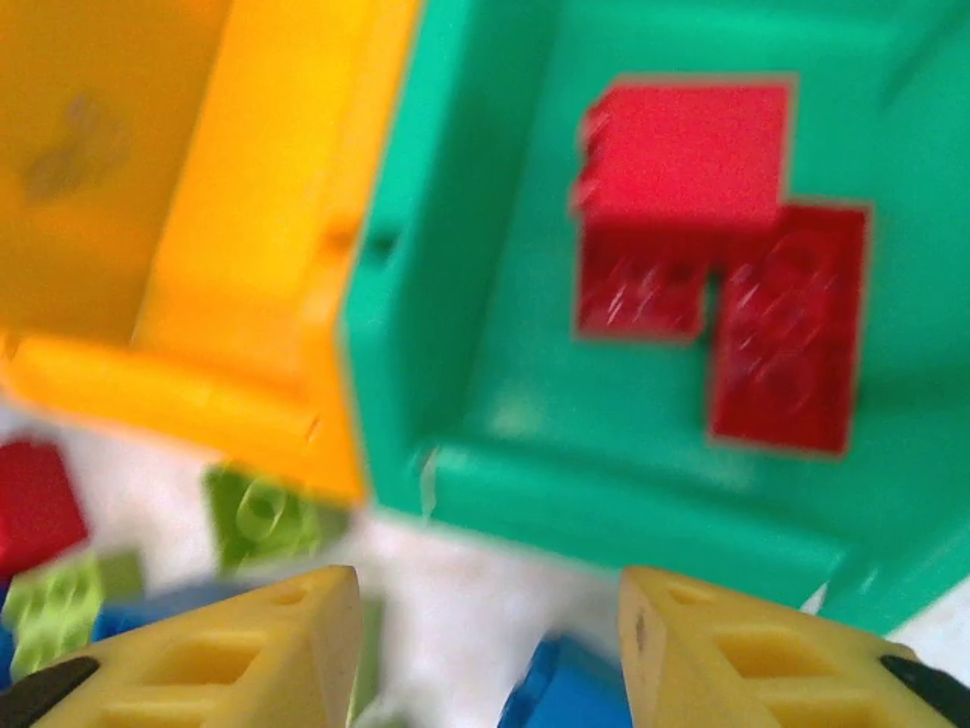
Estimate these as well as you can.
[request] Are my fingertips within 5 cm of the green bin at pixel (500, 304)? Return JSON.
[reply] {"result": false}
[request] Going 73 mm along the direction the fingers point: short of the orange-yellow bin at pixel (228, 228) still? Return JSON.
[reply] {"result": true}
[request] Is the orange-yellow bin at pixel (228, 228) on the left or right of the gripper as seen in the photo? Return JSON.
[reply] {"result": "left"}
